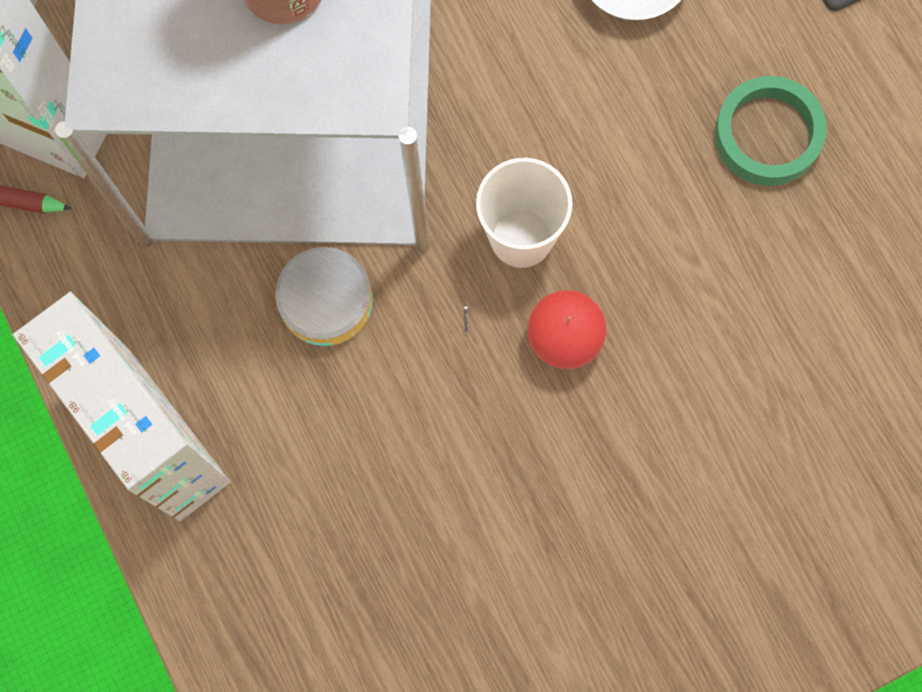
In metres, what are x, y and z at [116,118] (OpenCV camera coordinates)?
(-0.257, -0.170, 1.141)

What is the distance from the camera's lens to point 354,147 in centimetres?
142.2

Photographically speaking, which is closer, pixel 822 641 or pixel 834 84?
pixel 822 641

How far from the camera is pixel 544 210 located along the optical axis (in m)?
1.389

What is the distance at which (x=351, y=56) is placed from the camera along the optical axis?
1.149 metres

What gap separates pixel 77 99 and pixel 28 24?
0.323 feet

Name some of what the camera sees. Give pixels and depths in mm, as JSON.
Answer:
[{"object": "cup", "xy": [523, 210], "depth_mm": 1408}]

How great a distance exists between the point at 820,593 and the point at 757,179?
1.238ft

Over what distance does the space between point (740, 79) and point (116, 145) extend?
0.590 m

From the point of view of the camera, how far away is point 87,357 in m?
1.178

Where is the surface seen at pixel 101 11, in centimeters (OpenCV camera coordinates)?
(-27.3, -25.4, 116.1)

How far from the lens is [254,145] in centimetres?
142.4

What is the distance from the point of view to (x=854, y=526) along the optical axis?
4.400 ft

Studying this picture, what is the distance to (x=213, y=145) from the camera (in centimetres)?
142.5

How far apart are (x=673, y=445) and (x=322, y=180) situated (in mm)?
403

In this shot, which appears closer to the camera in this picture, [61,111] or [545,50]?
[61,111]

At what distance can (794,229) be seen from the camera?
140.4cm

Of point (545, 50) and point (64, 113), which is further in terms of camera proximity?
point (545, 50)
